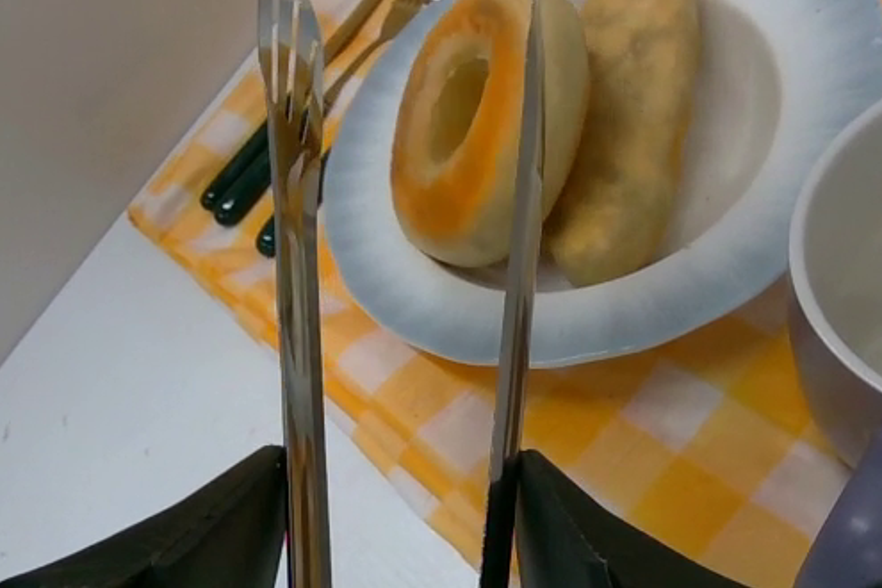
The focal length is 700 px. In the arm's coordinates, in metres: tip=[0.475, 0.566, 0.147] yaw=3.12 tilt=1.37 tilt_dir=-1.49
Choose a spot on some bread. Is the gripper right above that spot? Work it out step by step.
Bread: pixel (458, 113)
Spot straight below the gripper: (552, 571)
Error right in the image ~ -0.004 m
Error up in the image ~ 0.156 m
Image right, in the arm's axes = (cos(yaw), sin(yaw)) = (cos(3.12), sin(3.12)) = (-1.000, 0.022)
Image up, in the arm's axes = (-sin(yaw), cos(yaw)) = (-0.022, -1.000)
Move = error right * image right + error up * image up = -0.004 * (-1.000, 0.022) + 0.156 * (-0.022, -1.000) = (0.001, -0.156) m
New position = tip + move = (0.475, 0.566) + (0.001, -0.156) = (0.476, 0.410) m
Distance to move = sqrt(0.001**2 + (-0.156)**2) = 0.156 m
Lined up (within 0.02 m)? 0.156 >= 0.02, so no
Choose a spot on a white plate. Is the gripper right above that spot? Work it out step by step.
White plate: pixel (799, 52)
Spot straight below the gripper: (552, 571)
Error right in the image ~ 0.111 m
Error up in the image ~ 0.154 m
Image right, in the arm's axes = (cos(yaw), sin(yaw)) = (cos(3.12), sin(3.12)) = (-1.000, 0.022)
Image up, in the arm's axes = (-sin(yaw), cos(yaw)) = (-0.022, -1.000)
Move = error right * image right + error up * image up = 0.111 * (-1.000, 0.022) + 0.154 * (-0.022, -1.000) = (-0.114, -0.152) m
New position = tip + move = (0.475, 0.566) + (-0.114, -0.152) = (0.361, 0.414) m
Distance to move = sqrt((-0.114)**2 + (-0.152)**2) = 0.190 m
Lined up (within 0.02 m)? 0.190 >= 0.02, so no
